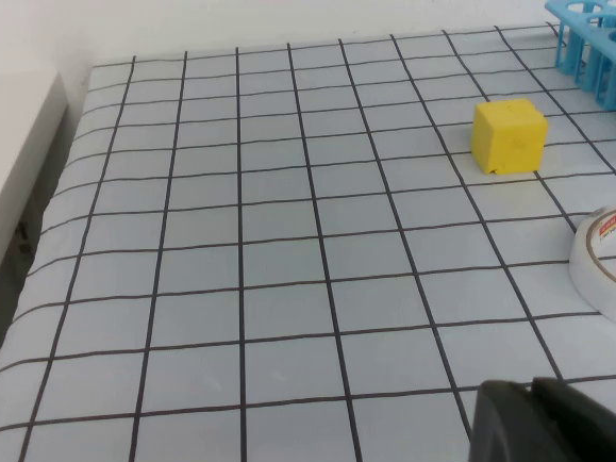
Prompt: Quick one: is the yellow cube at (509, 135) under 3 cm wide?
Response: No

